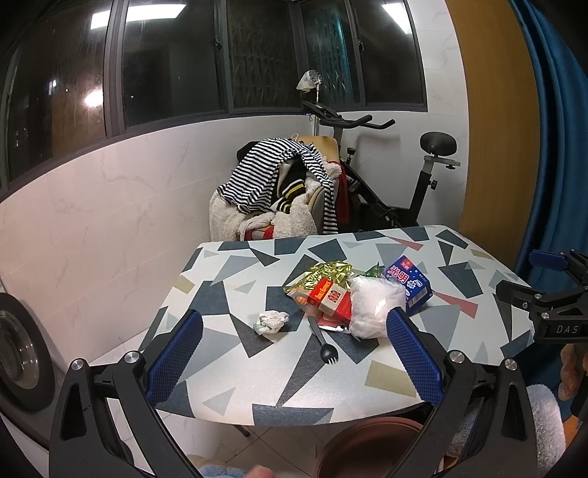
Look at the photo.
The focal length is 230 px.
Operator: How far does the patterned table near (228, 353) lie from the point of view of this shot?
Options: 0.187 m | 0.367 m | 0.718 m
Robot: 0.367 m
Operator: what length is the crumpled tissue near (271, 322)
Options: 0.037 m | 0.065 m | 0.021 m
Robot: 0.065 m
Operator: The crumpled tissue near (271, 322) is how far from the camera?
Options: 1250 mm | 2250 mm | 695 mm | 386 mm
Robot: 386 mm
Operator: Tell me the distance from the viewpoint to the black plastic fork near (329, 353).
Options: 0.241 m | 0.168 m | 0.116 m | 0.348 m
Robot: 0.348 m
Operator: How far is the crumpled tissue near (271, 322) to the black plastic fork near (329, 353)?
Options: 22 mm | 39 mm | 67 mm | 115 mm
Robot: 115 mm
